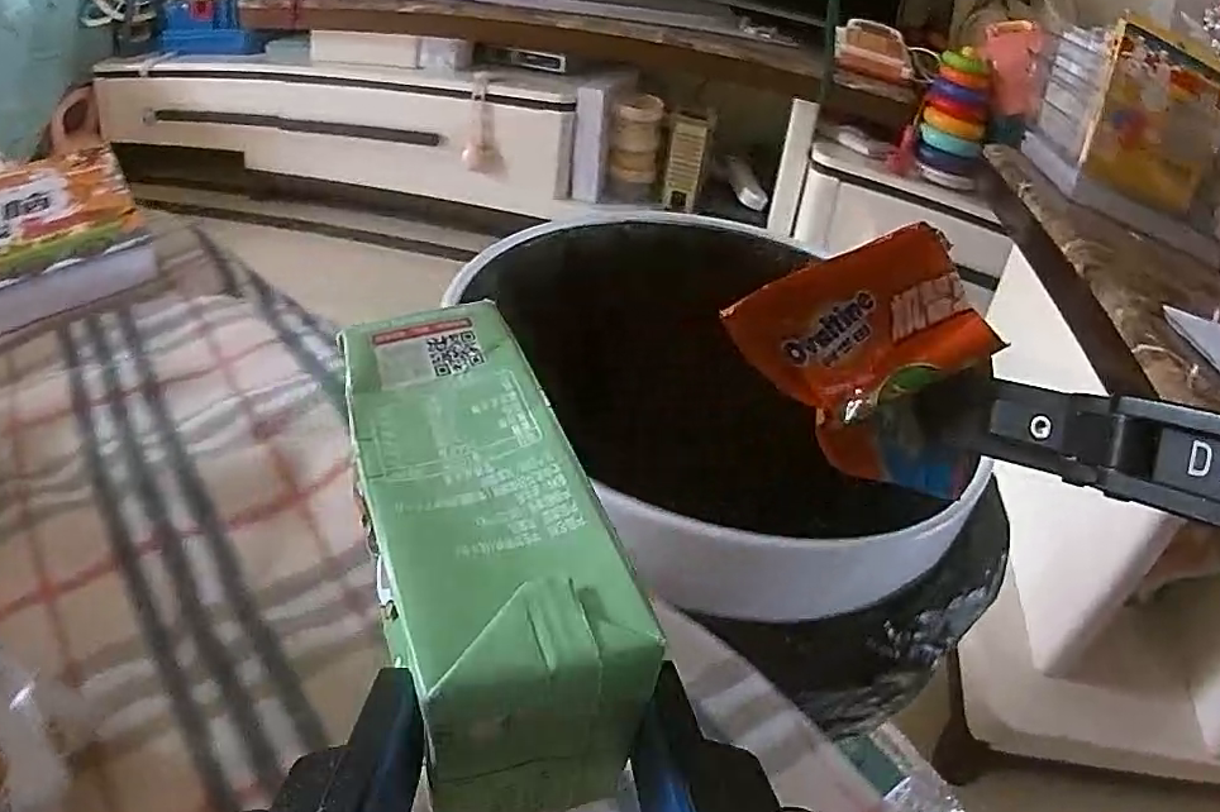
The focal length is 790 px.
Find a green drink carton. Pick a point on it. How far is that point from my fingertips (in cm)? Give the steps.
Where the fingertips would meet: pixel (517, 693), depth ≈ 13.1 cm
Green drink carton: pixel (516, 614), depth ≈ 9.7 cm
Ahead = object depth − fingertip depth = 9.7 − 13.1 = -3.4 cm
Right of the fingertips ≈ 0.0 cm
Down from the fingertips ≈ -1.9 cm
Total distance = √(ahead² + right² + down²) = √((-3.4)² + 0.0² + (-1.9)²) = 3.9 cm
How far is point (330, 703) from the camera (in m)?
0.176
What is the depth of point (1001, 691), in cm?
62.8
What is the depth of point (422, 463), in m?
0.112
